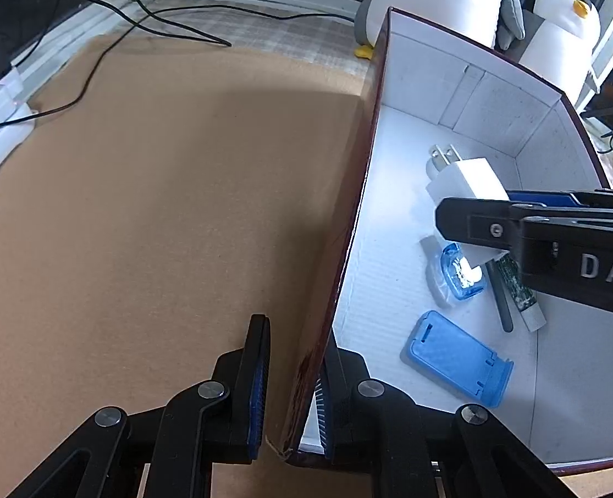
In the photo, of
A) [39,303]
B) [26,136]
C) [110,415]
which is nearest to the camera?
[110,415]

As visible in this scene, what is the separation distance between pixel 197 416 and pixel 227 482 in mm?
114

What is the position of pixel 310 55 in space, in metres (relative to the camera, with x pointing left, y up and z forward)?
(-0.006, 0.219, 0.339)

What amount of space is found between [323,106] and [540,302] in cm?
25.4

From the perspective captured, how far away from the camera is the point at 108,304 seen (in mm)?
176

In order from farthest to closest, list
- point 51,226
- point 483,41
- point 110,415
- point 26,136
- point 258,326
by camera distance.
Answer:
1. point 483,41
2. point 26,136
3. point 51,226
4. point 258,326
5. point 110,415

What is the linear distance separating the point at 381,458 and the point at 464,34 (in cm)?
39.3

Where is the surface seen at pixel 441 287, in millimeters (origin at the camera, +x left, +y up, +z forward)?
(-93, -27, 219)

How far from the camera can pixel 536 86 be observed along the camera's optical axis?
0.759ft

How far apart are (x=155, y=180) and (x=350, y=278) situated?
0.499 ft

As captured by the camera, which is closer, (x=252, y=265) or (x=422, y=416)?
(x=422, y=416)

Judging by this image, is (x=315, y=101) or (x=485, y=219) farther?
(x=315, y=101)

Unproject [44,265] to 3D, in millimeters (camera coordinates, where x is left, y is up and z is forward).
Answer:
(174, -13, 176)

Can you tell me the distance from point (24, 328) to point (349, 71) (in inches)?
14.86

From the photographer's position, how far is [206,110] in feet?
0.87

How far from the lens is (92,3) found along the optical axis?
319 mm

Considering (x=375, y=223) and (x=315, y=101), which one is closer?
(x=375, y=223)

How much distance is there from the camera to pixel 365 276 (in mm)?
213

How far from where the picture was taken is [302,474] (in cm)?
15.1

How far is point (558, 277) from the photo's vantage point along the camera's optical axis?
64 millimetres

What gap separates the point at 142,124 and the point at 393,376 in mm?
268

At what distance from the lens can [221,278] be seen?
19.7 centimetres

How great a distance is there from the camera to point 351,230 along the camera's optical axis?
0.11 meters
